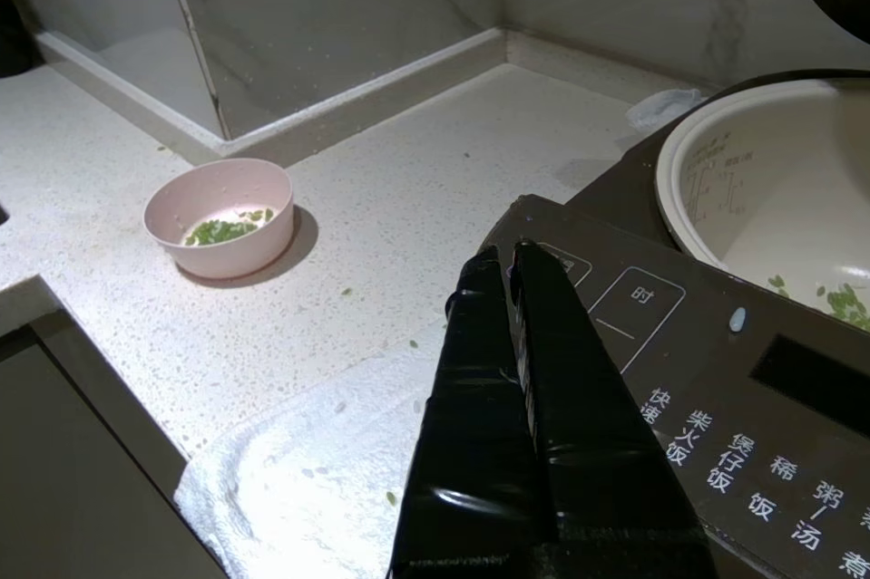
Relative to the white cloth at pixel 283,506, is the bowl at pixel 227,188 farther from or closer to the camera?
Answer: Farther.
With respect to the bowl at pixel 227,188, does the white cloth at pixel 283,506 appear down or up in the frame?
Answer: Down.
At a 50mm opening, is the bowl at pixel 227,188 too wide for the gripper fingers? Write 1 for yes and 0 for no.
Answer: 1
